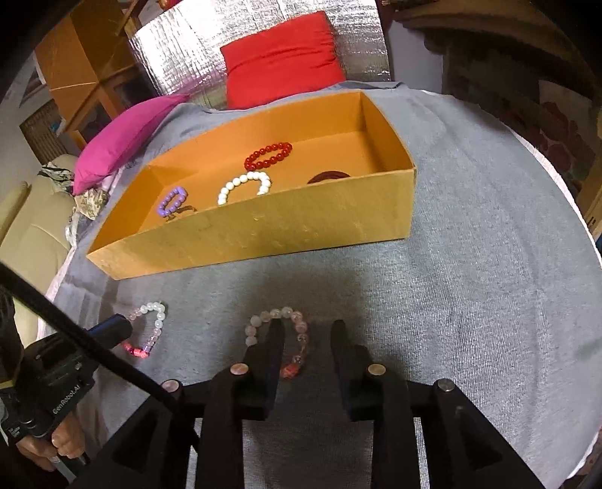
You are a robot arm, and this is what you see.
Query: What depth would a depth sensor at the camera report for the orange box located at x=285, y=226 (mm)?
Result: 156 millimeters
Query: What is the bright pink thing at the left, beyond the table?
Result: A pillow or cushion
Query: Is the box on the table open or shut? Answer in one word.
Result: Open
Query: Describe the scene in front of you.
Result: A table covered with a grey cloth holds an orange-yellow box with several bracelets in it, including red, white and purple beaded ones. Two more beaded bracelets lie on the cloth, one of them near your black gripper fingers, and a hand holds another black device at the left. Red and pink cushions and a shiny silver surface can be seen in the background.
